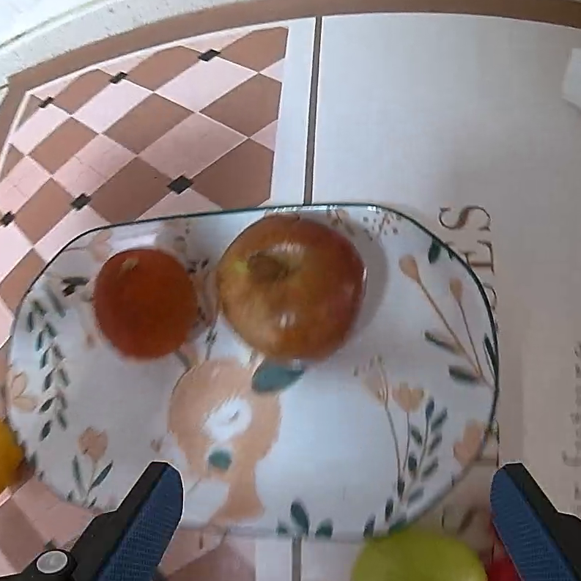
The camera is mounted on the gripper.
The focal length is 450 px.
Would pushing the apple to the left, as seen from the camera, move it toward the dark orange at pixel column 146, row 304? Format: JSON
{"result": "yes"}

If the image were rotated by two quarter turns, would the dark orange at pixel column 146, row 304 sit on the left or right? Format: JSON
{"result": "right"}

